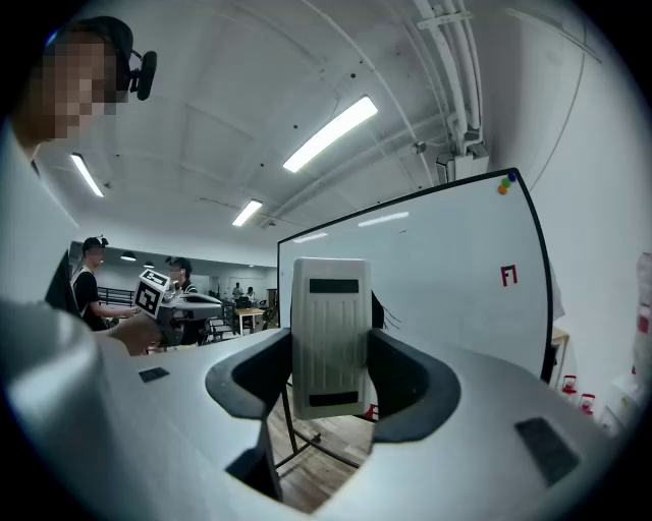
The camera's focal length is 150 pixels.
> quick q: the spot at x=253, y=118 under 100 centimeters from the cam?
no
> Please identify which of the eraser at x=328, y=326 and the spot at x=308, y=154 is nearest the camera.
eraser at x=328, y=326
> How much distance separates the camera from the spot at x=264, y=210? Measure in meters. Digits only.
4.257
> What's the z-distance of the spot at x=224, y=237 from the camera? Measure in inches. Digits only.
169.7
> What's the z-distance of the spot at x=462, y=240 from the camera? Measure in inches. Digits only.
15.7
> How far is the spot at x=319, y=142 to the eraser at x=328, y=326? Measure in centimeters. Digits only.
183.6
